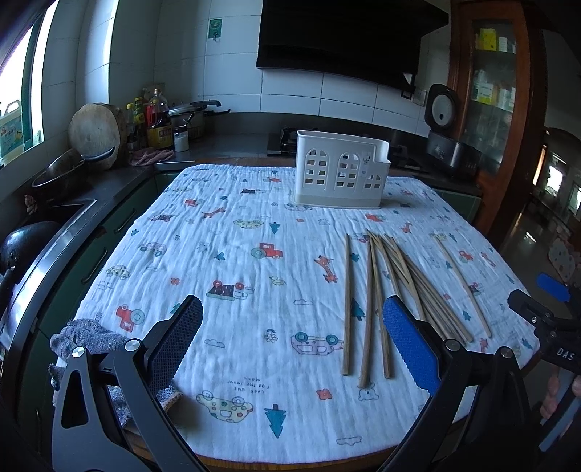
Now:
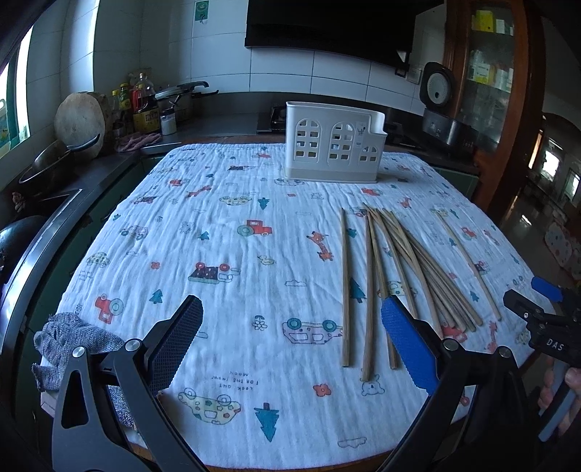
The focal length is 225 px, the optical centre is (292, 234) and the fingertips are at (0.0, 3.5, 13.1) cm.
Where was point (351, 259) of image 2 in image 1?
[353, 282]
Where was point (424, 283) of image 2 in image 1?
[419, 304]
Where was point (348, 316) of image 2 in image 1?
[349, 332]
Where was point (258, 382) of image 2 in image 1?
[268, 387]
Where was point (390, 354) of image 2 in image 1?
[385, 365]
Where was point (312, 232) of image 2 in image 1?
[319, 256]
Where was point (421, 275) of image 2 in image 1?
[416, 296]
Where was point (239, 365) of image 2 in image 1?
[252, 372]
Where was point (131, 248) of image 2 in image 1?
[151, 264]
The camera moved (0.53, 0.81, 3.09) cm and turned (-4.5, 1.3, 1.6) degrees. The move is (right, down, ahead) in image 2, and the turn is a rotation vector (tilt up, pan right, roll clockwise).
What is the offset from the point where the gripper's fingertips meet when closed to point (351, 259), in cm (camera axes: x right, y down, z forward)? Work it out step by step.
In image 1: (353, 282)
Lens distortion: small
Without the rotation = (353, 282) rotated by (4.5, -1.3, -1.6) degrees = (348, 262)
Disparity in x = 348 - 351 = -3 px, too small to triangulate
Depth ≈ 26.1 cm
Right of the camera ≈ 7.0 cm
Down from the camera ≈ 3.0 cm
From the fingertips = (right, down, depth) - fingertips = (7.0, 3.0, 26.1) - (0.0, 3.5, 13.1) = (7.0, -0.5, 13.0) cm
Between the fingers? no
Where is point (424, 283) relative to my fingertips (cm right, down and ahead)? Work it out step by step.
In image 1: (419, 304)
Lens distortion: too large to triangulate
Depth ≈ 22.2 cm
Right of the camera ≈ 15.2 cm
Down from the camera ≈ 5.7 cm
From the fingertips = (right, down, depth) - fingertips = (15.2, 5.7, 22.2) - (0.0, 3.5, 13.1) = (15.2, 2.2, 9.1) cm
Between the fingers? no
